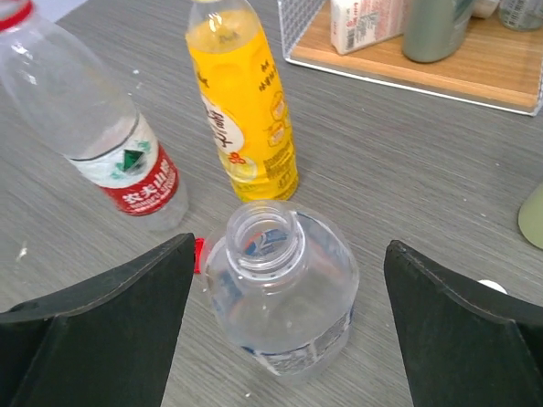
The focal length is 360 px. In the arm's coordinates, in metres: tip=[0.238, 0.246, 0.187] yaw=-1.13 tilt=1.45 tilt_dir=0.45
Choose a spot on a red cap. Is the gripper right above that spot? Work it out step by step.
Red cap: pixel (21, 14)
Where the gripper would land: (287, 246)
Gap right in the picture ~ -0.131 m
Gap up in the picture ~ 0.112 m
Picture right, in the arm's axes = (cos(yaw), sin(yaw)) = (cos(-1.13), sin(-1.13)) = (0.427, -0.904)
Picture up, in the arm's axes = (-sin(yaw), cos(yaw)) = (0.904, 0.427)
Move = gap right * picture right + gap up * picture up = -0.131 * (0.427, -0.904) + 0.112 * (0.904, 0.427) = (0.045, 0.166) m
Target = tip + move = (0.238, 0.246) + (0.045, 0.166) = (0.283, 0.412) m
Length of the move = sqrt(0.045**2 + 0.166**2) = 0.172 m
Lined up (within 0.02 m)? 0.172 >= 0.02, so no
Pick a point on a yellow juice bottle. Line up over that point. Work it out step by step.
Yellow juice bottle: pixel (242, 94)
Where the gripper would land: (287, 246)
Gap right in the picture ~ -0.034 m
Gap up in the picture ~ 0.123 m
Picture right, in the arm's axes = (cos(yaw), sin(yaw)) = (cos(-1.13), sin(-1.13)) = (0.427, -0.904)
Picture up, in the arm's axes = (-sin(yaw), cos(yaw)) = (0.904, 0.427)
Move = gap right * picture right + gap up * picture up = -0.034 * (0.427, -0.904) + 0.123 * (0.904, 0.427) = (0.097, 0.083) m
Target = tip + move = (0.238, 0.246) + (0.097, 0.083) = (0.335, 0.329) m
Length of the move = sqrt(0.097**2 + 0.083**2) = 0.128 m
Already lined up (within 0.02 m)? 0.128 >= 0.02, so no
